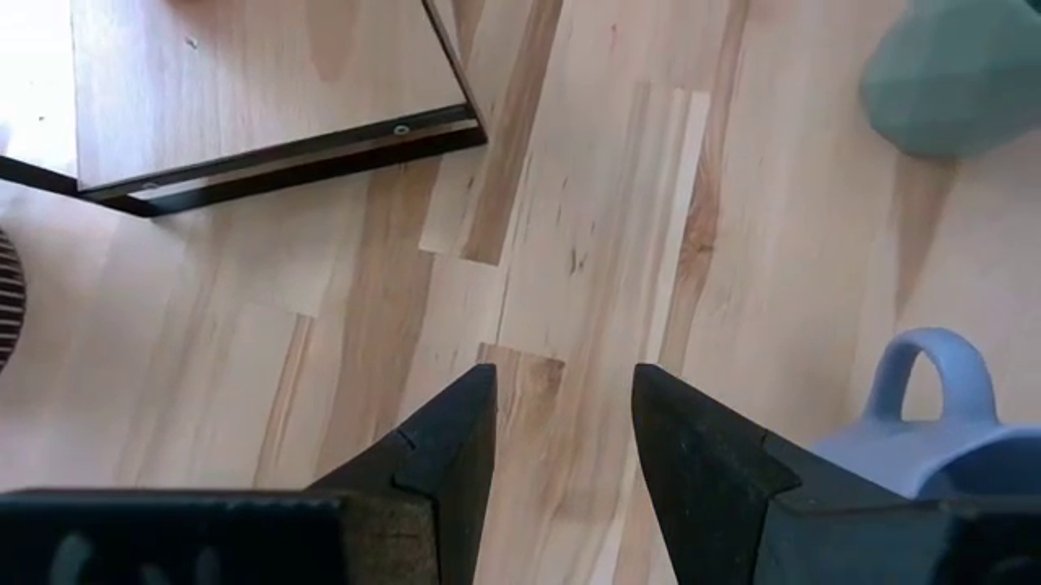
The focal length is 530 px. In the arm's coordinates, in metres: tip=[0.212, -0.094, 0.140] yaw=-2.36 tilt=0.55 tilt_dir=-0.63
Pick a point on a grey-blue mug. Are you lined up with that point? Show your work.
Grey-blue mug: pixel (955, 455)
Where the gripper would land: (576, 394)
Error right in the image ≈ 0.111 m
Error up in the image ≈ -0.019 m
Image right, in the arm's axes = (cos(yaw), sin(yaw)) = (cos(-2.36), sin(-2.36)) = (-0.710, -0.704)
Image up, in the arm's axes = (-sin(yaw), cos(yaw)) = (0.704, -0.710)
Move = error right × image right + error up × image up = 0.111 × (-0.710, -0.704) + (-0.019) × (0.704, -0.710) = (-0.092, -0.065) m
New position = tip + move = (0.212, -0.094) + (-0.092, -0.065) = (0.120, -0.159) m
Distance to move = √((-0.092)² + (-0.065)²) = 0.113 m
Lined up (within 0.02 m)? 0.113 ≥ 0.02, so no
